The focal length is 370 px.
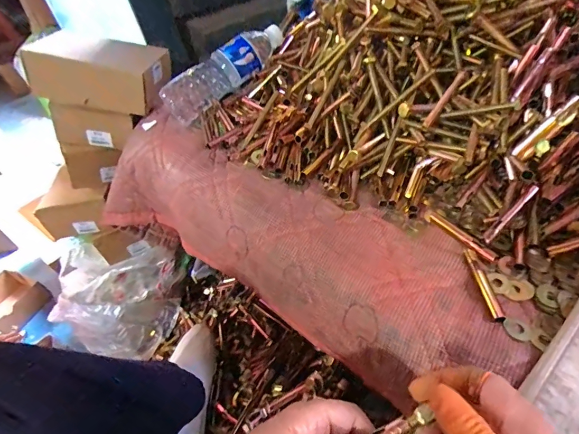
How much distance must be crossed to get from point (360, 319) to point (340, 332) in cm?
3.4

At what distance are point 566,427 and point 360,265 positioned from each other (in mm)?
207

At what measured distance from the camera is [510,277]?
35.1 cm

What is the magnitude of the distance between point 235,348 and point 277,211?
12.70 inches

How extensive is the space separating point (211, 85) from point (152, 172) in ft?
0.548

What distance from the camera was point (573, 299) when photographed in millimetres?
321

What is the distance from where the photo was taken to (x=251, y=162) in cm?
50.8

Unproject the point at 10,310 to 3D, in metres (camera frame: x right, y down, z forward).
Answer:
(-0.687, 0.233, 0.963)

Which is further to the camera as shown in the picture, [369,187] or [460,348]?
[369,187]

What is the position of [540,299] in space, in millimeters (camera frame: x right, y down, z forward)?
(239, 78, 330)

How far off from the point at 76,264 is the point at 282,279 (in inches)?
22.79

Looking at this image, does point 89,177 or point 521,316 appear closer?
point 521,316

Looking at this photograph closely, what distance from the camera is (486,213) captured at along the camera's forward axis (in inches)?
16.25

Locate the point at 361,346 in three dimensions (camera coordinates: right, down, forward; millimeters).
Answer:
(74, 131, 365)

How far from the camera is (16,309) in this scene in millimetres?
972

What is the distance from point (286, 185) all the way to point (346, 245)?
0.422ft

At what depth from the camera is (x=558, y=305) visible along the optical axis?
0.321m

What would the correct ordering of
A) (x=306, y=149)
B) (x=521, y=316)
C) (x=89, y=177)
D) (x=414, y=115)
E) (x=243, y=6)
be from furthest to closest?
1. (x=243, y=6)
2. (x=89, y=177)
3. (x=306, y=149)
4. (x=414, y=115)
5. (x=521, y=316)

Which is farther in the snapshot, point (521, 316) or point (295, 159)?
point (295, 159)

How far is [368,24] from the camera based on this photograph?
44.1 centimetres

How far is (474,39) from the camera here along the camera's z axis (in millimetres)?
438

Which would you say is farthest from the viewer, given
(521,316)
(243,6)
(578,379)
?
(243,6)

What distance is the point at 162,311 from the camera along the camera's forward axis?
0.800m
